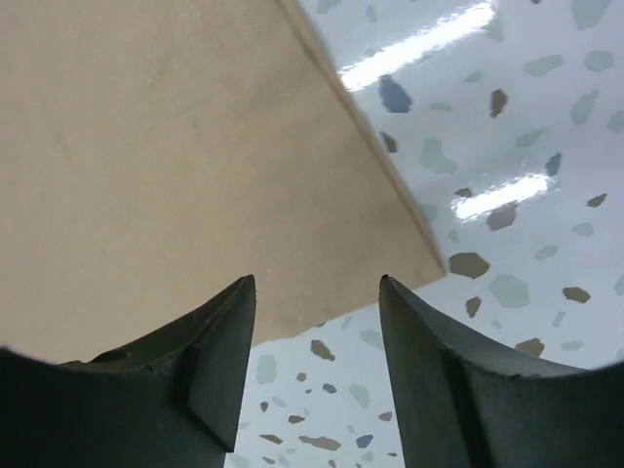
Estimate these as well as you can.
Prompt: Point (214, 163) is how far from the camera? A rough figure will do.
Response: 23 centimetres

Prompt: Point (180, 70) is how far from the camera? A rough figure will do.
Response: 21 centimetres

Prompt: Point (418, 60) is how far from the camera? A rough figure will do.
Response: 18 centimetres

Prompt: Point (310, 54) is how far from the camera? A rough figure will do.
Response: 19 centimetres

